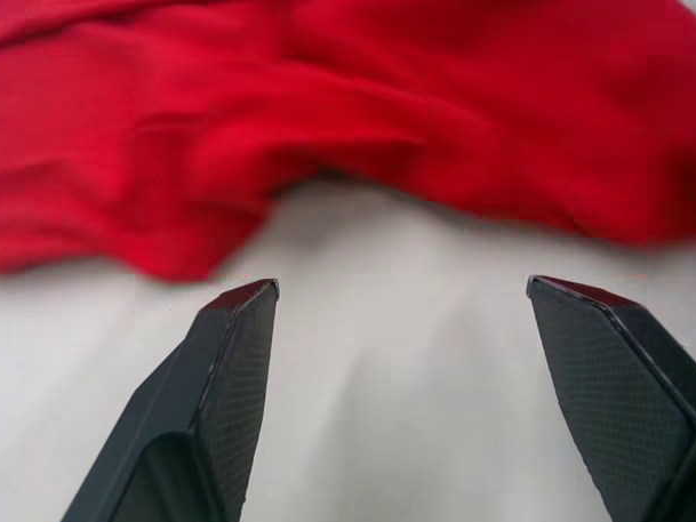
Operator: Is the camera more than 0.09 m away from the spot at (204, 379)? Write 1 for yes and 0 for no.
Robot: 0
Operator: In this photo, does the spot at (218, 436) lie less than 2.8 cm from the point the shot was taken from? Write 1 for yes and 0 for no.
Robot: 0
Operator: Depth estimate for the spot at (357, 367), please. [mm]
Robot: About 136 mm.
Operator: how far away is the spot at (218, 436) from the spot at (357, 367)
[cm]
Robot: It comes to 7.6 cm.
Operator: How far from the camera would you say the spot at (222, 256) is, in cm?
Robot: Close to 15.8 cm.
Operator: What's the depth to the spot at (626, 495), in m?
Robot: About 0.067 m from the camera.
